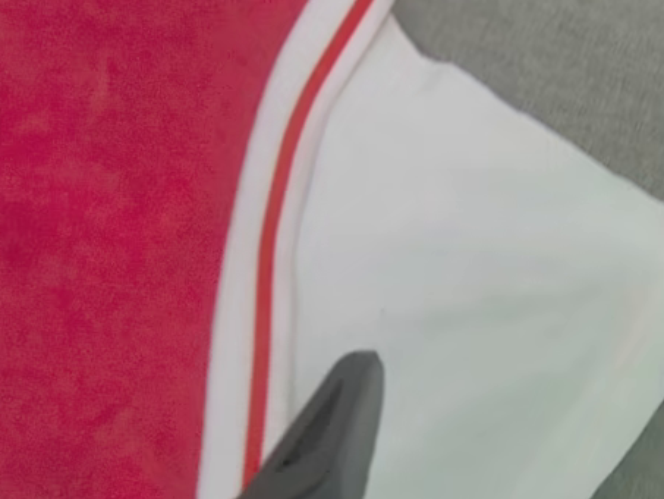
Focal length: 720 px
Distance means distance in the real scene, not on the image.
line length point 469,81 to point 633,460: 5 inches.
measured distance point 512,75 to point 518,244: 2 inches.
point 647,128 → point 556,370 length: 3 inches.
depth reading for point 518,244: 8 inches.
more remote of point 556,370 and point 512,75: Point 512,75.
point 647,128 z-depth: 8 inches.
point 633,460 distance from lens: 7 inches.
